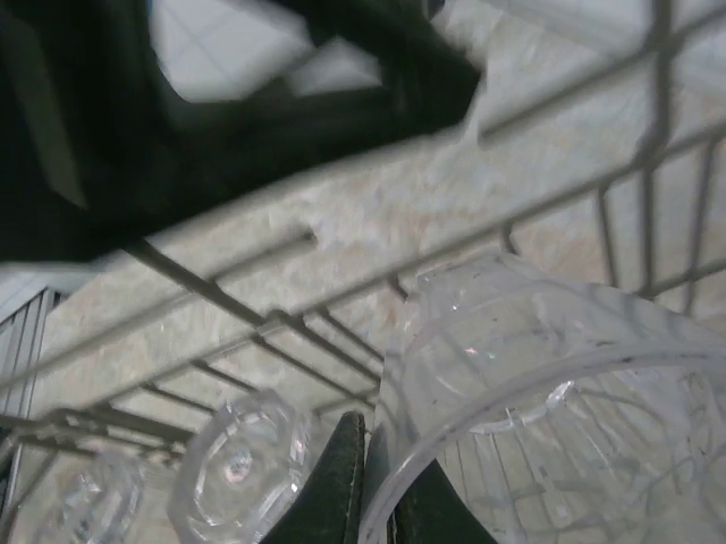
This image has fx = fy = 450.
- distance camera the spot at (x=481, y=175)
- 37.0 centimetres
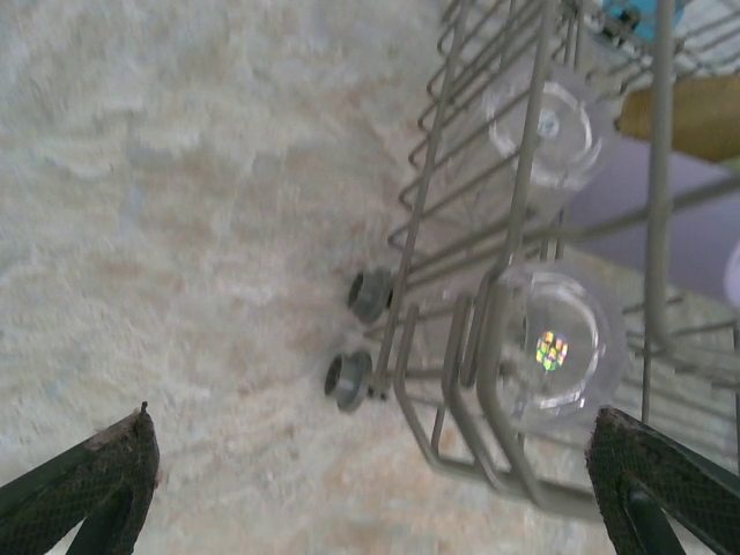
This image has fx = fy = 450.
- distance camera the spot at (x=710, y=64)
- 49.2 centimetres
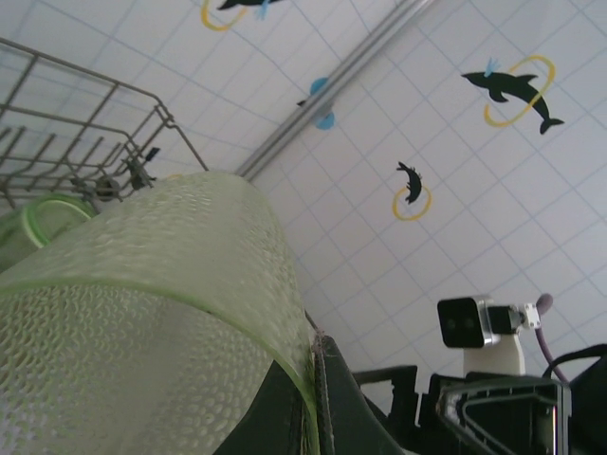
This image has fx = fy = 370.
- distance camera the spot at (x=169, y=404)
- 11.7 centimetres
